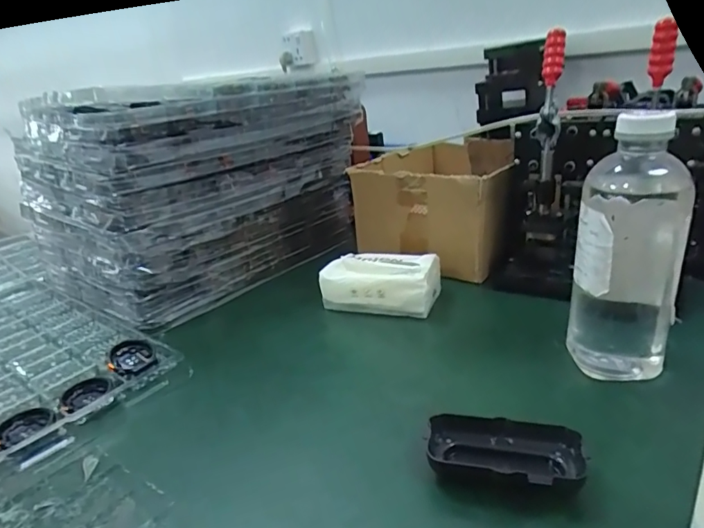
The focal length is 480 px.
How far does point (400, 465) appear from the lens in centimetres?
38.0

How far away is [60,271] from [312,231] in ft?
1.31

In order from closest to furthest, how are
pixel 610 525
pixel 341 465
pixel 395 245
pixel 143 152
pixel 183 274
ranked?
pixel 610 525 → pixel 341 465 → pixel 143 152 → pixel 183 274 → pixel 395 245

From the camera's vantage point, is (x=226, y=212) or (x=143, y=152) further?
(x=226, y=212)

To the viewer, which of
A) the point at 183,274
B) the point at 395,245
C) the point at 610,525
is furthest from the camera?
the point at 395,245

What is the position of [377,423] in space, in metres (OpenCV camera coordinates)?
(0.022, 0.142, 0.426)

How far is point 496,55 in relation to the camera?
3.013ft

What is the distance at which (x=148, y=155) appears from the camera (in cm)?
56.1

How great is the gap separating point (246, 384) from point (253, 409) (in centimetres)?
4.2

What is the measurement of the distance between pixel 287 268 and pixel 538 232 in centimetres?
38.1

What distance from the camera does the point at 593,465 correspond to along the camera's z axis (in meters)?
0.36

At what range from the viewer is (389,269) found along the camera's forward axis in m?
0.60

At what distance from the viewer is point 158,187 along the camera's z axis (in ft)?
1.90

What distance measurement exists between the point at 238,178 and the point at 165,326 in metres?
0.23

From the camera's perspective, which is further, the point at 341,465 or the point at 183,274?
the point at 183,274

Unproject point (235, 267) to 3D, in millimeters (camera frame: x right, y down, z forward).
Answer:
(-171, 6, 694)

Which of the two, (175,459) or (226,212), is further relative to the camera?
(226,212)

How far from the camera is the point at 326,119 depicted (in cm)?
76.5

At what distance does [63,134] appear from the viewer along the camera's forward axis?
0.62 meters

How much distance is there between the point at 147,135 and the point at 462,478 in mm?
501

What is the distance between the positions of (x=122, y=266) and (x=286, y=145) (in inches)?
11.60

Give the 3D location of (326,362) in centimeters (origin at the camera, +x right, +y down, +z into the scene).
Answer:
(-2.8, 10.6, 51.3)

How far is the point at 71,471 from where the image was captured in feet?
1.30
